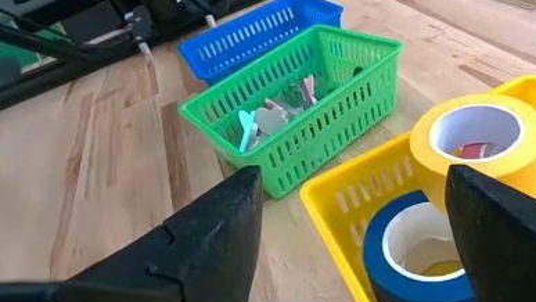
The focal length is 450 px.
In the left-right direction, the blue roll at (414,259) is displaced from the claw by 3.4 centimetres right.
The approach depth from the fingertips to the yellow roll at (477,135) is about 11.2 centimetres.
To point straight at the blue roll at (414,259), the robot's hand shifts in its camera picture down.
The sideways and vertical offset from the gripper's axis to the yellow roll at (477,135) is 6.9 centimetres right and 3.8 centimetres down.
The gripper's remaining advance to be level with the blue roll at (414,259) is 7.5 centimetres.
